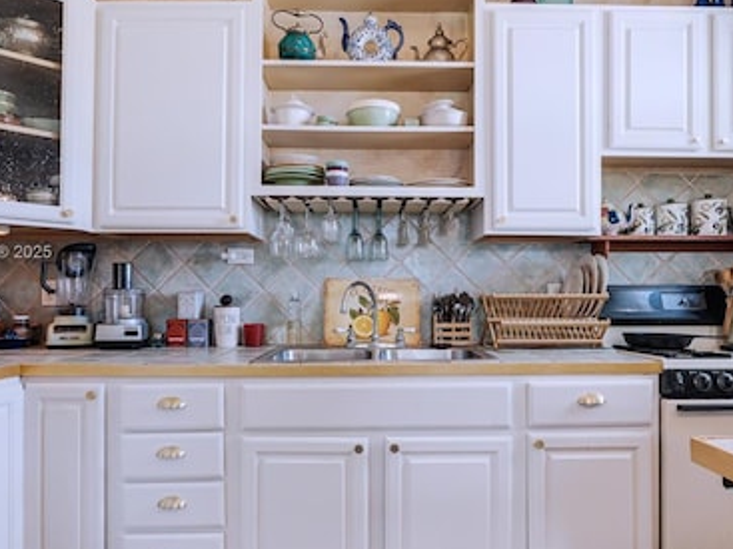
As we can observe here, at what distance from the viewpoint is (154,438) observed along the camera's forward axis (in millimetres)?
2041

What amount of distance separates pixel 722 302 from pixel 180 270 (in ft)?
7.29

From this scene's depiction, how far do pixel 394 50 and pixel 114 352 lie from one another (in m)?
1.51

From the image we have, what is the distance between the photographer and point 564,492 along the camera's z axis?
195 cm

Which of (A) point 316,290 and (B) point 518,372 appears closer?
(B) point 518,372

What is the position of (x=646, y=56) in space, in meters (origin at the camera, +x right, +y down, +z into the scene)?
(1.05, -0.81, 2.26)

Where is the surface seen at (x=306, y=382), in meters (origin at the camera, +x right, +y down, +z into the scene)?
(-0.18, 0.33, 2.00)

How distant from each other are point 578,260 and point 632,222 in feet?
0.87

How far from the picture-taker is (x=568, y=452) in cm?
195

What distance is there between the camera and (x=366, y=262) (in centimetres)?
265

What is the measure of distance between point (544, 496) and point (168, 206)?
1.62 m

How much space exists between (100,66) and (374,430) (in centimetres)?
162

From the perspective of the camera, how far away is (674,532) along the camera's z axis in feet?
6.27

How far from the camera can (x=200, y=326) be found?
2599 mm

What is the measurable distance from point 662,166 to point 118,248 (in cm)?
226

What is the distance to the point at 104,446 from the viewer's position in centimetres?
205

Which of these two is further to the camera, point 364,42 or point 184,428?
point 364,42

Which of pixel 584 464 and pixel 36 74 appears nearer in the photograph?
pixel 584 464

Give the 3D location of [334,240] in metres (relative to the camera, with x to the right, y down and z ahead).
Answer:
(-0.12, -0.14, 2.61)

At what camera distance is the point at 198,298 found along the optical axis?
266cm

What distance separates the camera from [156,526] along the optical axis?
2.04 m
